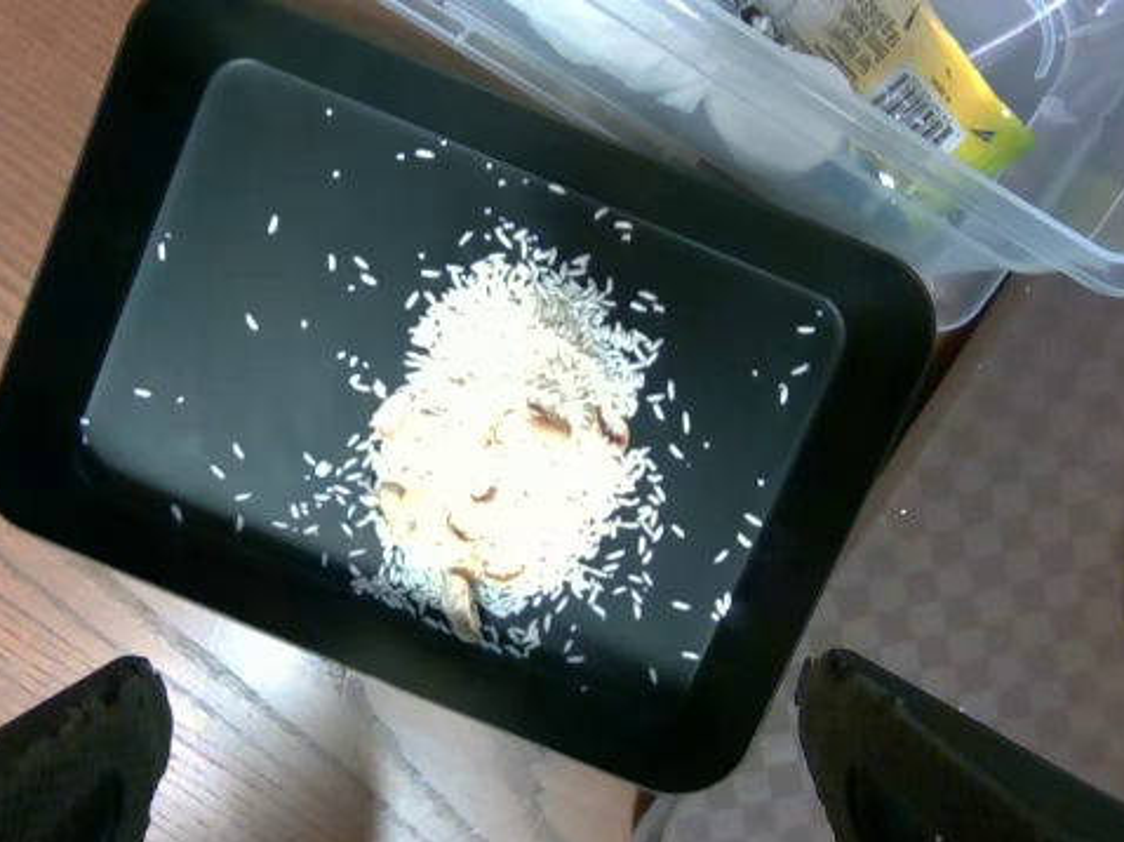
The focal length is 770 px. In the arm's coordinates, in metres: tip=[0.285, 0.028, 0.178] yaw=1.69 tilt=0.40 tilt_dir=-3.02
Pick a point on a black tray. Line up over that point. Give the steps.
Black tray: pixel (259, 104)
Going straight down, the gripper lands at: (473, 493)
Offset right in the image ≈ -0.079 m
Offset up in the image ≈ 0.139 m
Image right, in the arm's axes = (cos(yaw), sin(yaw)) = (cos(1.69), sin(1.69)) = (-0.119, 0.993)
Image up, in the arm's axes = (-sin(yaw), cos(yaw)) = (-0.993, -0.119)
Move = offset right × image right + offset up × image up = -0.079 × (-0.119, 0.993) + 0.139 × (-0.993, -0.119) = (-0.129, -0.095) m
Goal = tip + move = (0.285, 0.028) + (-0.129, -0.095) = (0.156, -0.067) m
Distance to move = √((-0.129)² + (-0.095)²) = 0.160 m
Lined up before the move (within 0.02 m)? 0.160 ≥ 0.02, so no
